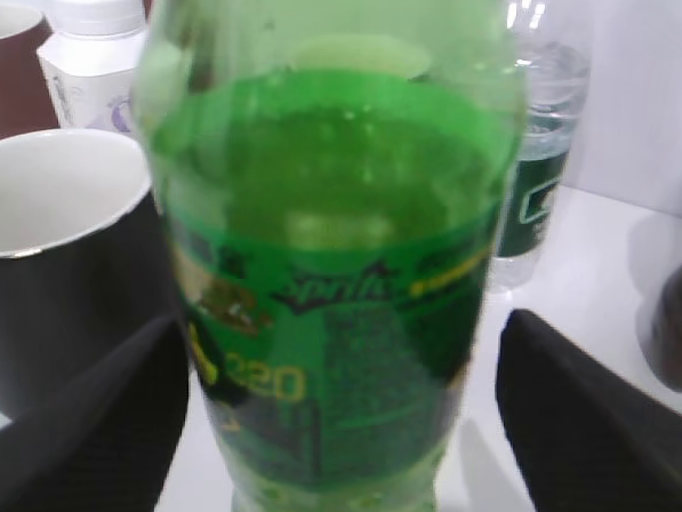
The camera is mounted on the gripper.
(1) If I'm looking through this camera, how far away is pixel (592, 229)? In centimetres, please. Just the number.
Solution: 28.2
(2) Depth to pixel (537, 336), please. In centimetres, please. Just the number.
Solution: 9.9
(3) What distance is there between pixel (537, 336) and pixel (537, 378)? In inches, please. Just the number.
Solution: 0.3
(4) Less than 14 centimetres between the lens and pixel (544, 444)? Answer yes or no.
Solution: yes
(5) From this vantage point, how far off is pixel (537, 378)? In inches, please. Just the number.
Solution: 3.8
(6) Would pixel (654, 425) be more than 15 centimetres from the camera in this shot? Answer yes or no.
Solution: no
